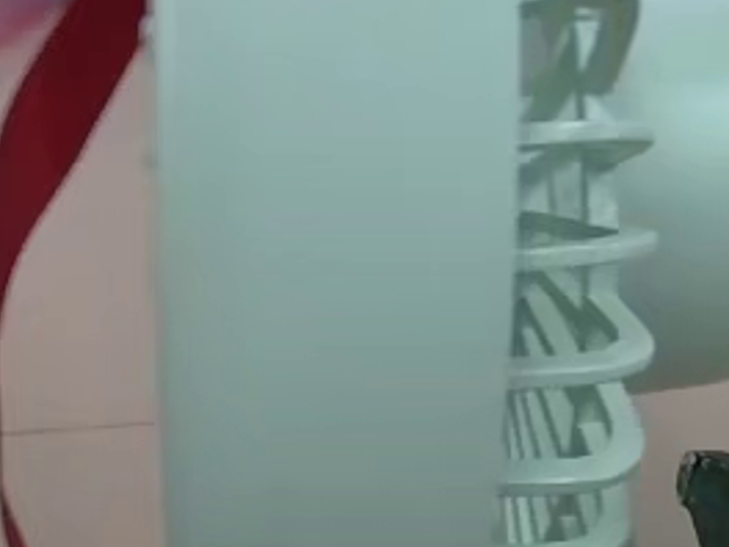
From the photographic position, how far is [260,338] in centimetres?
6.9

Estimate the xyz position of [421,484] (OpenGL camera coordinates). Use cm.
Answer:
(0.4, -1.4, -7.4)

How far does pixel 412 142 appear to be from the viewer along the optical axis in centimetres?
7.0

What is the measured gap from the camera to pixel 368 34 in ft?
0.232

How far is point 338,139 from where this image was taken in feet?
0.228

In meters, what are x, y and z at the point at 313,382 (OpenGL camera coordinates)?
(-0.003, -0.007, -0.070)

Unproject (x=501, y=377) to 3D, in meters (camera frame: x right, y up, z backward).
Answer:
(0.009, -0.007, -0.073)

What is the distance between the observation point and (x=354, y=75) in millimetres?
70

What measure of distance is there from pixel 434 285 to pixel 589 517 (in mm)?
34

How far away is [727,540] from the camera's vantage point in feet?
0.314

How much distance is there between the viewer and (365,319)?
69 millimetres

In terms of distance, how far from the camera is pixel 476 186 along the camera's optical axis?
7.0cm

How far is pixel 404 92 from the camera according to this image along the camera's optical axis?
0.070 m
